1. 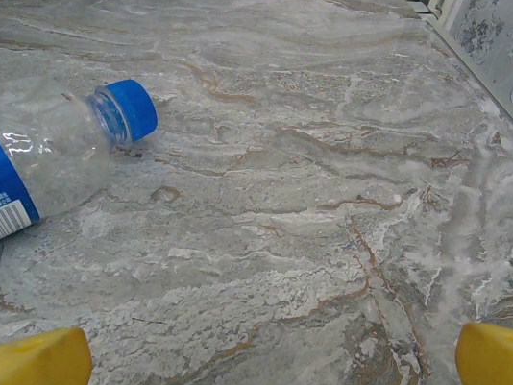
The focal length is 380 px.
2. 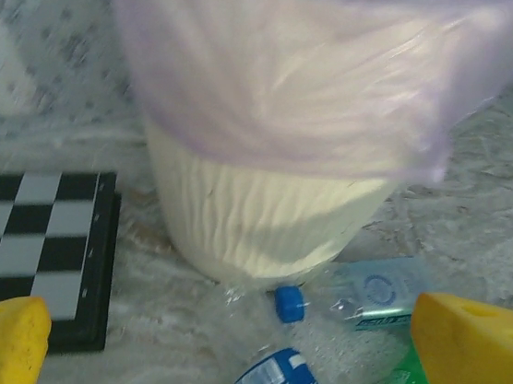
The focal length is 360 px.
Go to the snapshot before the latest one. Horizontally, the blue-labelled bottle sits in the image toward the left.
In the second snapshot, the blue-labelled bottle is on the right.
